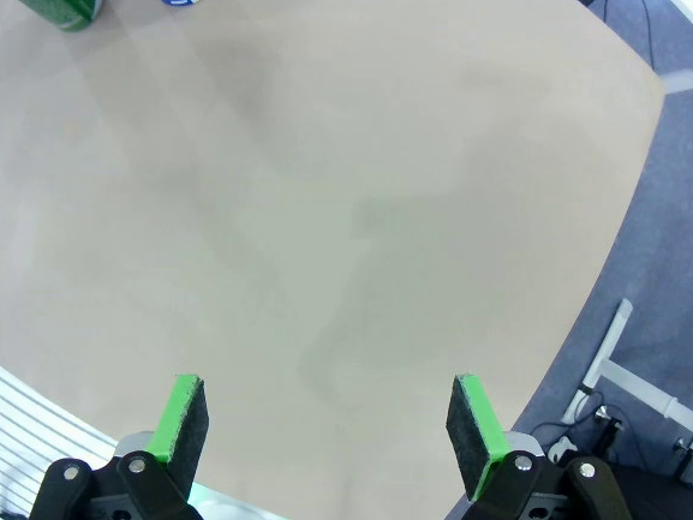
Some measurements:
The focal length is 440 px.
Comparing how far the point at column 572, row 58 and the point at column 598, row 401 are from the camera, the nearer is the point at column 572, row 58.
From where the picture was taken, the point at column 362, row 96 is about thirty-four centimetres away.
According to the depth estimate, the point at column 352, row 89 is thirty-four centimetres from the camera.
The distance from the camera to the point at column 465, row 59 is thirty-four centimetres.
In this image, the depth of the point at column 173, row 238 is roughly thirty-three centimetres.
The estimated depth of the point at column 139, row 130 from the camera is thirty-two centimetres.
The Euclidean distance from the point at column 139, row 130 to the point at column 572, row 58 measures forty centimetres.
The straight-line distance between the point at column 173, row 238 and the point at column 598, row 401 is one hundred fifty-eight centimetres.
